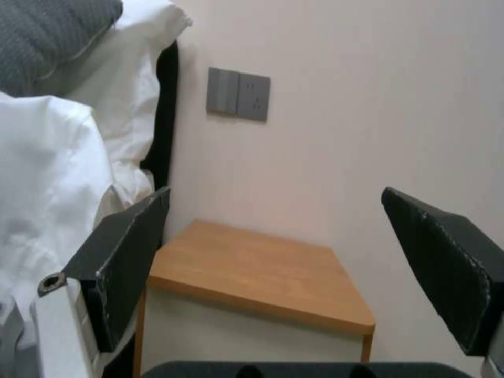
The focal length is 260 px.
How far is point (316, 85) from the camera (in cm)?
70.6
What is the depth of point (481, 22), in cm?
66.7
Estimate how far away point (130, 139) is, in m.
0.564
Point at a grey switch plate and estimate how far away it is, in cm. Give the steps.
Location: (254, 85)
Edges: (238, 95), (268, 98)
Span in the image = √((268 - 238)² + (98 - 95)²) = 30 px
True span ≈ 8.4 cm
Depth = focal length × true span / span in the image = 260 × 8.4 / 30 = 72.8 cm
